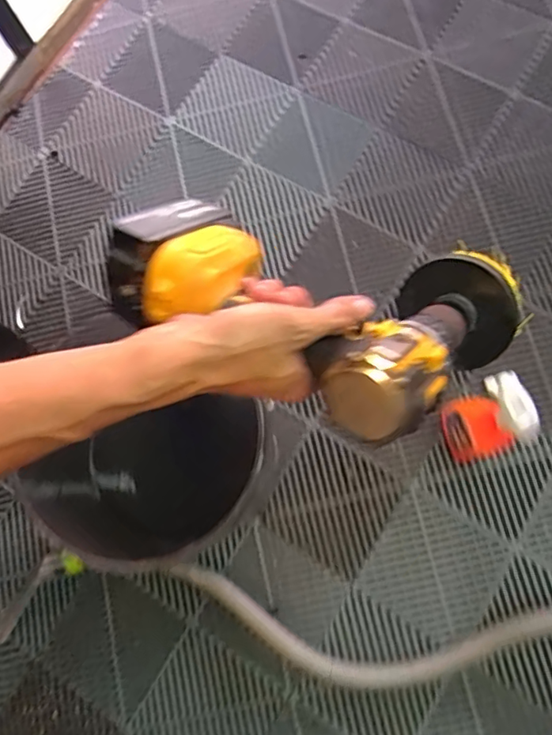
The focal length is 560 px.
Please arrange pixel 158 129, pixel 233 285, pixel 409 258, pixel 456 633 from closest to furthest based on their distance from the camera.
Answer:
pixel 233 285, pixel 456 633, pixel 409 258, pixel 158 129

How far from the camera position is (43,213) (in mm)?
1163

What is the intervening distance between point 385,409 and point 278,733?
31.60 inches

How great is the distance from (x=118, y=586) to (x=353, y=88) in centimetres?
111.2

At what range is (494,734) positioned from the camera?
865 mm

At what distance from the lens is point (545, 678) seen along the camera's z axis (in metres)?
0.869

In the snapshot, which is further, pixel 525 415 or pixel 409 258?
pixel 409 258

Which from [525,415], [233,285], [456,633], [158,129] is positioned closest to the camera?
[233,285]

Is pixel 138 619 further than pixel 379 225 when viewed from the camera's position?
No

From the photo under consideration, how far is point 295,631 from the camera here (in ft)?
3.020

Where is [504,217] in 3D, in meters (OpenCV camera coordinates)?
(0.444, -0.292, 1.081)

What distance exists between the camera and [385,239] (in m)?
1.089

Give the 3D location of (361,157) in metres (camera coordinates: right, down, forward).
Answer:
(0.176, -0.433, 1.147)

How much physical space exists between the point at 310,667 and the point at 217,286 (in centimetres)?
72.4

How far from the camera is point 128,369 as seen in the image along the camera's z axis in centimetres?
31.8

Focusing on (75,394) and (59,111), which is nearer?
(75,394)

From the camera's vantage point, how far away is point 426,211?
1109 mm

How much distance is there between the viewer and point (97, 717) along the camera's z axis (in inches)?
36.31

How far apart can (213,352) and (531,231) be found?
945mm

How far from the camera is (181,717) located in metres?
0.908

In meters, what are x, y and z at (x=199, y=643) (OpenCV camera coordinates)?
(-0.129, 0.466, 0.937)

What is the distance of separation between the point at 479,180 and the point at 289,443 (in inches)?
24.96

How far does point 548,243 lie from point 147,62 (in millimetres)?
936
